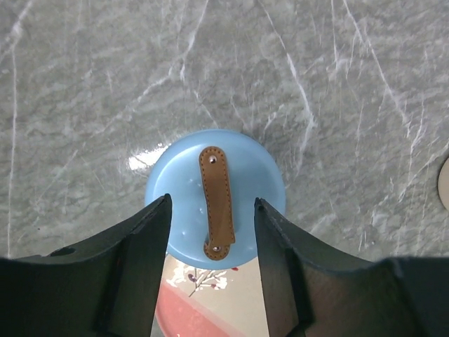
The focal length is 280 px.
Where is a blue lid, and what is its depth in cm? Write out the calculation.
Location: (255, 173)
Edge pixels: (188, 135), (247, 261)
Size in the image = sqrt((247 - 188)^2 + (261 - 135)^2) = 139 px
Physical size ≈ 11.0 cm
Distance from the camera = focal length * physical size / size in the image = 280 * 11.0 / 139 = 22.2 cm
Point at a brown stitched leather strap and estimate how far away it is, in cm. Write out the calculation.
Location: (212, 158)
Edge pixels: (214, 146), (220, 259)
Size in the image = sqrt((220 - 214)^2 + (259 - 146)^2) = 113 px
Physical size ≈ 8.4 cm
Distance from the camera = focal length * physical size / size in the image = 280 * 8.4 / 113 = 20.8 cm
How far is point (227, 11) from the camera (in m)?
0.353
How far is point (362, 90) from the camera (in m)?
0.365
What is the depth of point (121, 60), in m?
0.355
